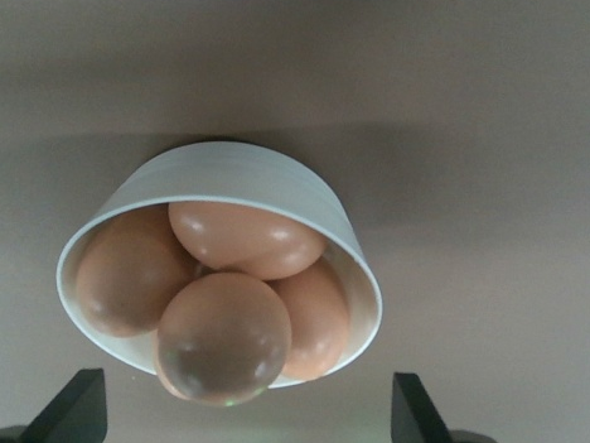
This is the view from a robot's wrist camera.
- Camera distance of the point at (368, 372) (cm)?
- The depth is 30.6 centimeters.
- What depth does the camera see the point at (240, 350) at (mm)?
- Roughly 155 millimeters.
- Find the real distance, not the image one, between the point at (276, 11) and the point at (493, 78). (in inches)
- Approximately 3.0 inches.
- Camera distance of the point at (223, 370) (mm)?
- 155 millimeters from the camera.
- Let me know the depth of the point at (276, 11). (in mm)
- Around 149 millimeters.
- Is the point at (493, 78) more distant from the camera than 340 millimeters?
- no
